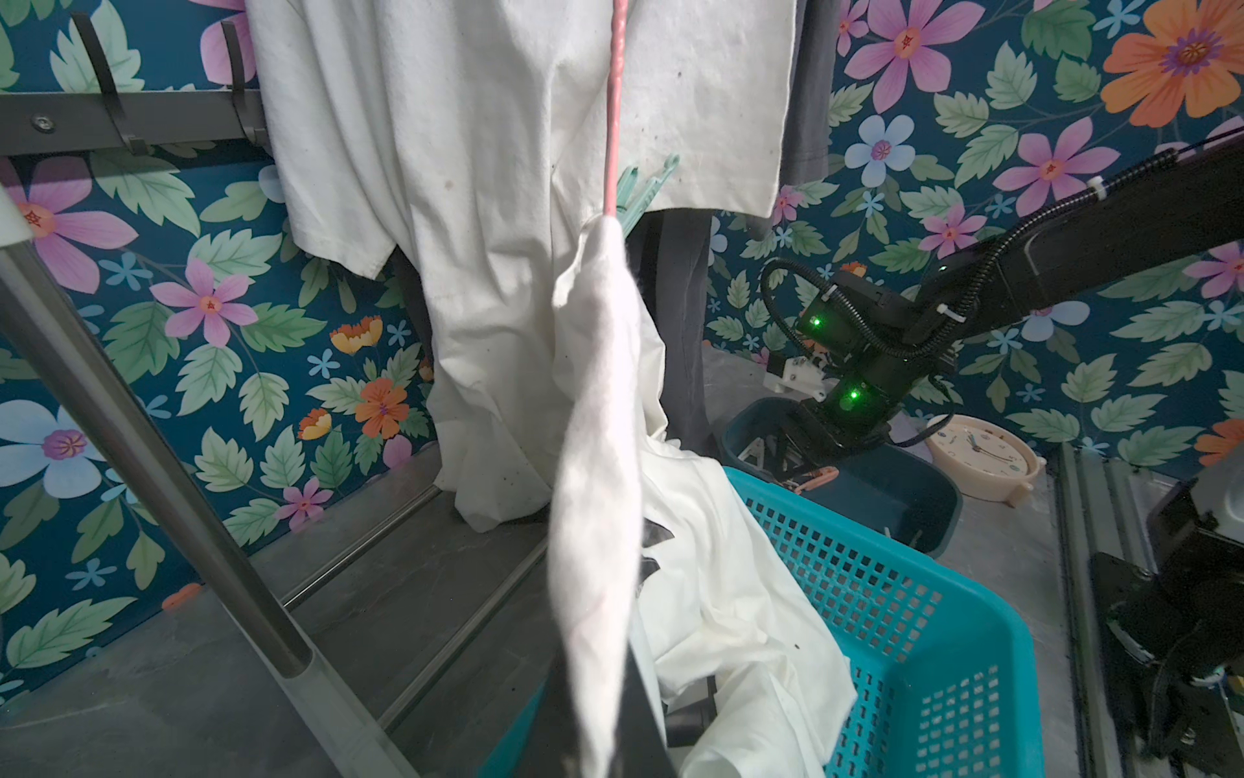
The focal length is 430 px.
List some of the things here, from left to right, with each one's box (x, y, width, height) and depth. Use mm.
white cloth: [247, 0, 549, 529], 329 mm
teal plastic basket: [479, 467, 566, 311], 347 mm
teal clothespin: [617, 154, 63, 81], 305 mm
dark grey garment: [627, 209, 90, 249], 405 mm
dark blue plastic bin: [721, 397, 241, 161], 561 mm
dark grey garment: [779, 0, 65, 185], 345 mm
beige round clock: [927, 414, 119, 93], 573 mm

